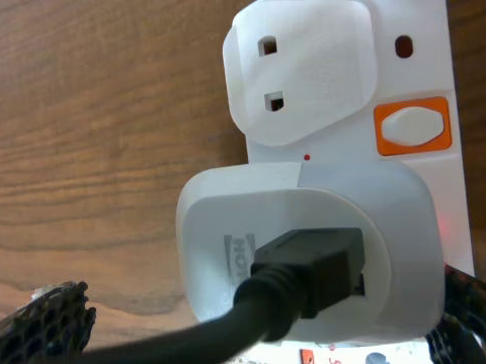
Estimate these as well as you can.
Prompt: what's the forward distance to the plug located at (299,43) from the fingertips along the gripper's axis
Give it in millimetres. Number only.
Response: 38

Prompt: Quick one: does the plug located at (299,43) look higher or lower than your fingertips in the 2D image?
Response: higher

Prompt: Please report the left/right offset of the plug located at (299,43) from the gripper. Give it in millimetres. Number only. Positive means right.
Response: +19

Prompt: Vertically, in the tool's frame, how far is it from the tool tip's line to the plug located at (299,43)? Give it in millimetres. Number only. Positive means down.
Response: -68

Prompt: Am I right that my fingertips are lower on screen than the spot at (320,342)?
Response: no

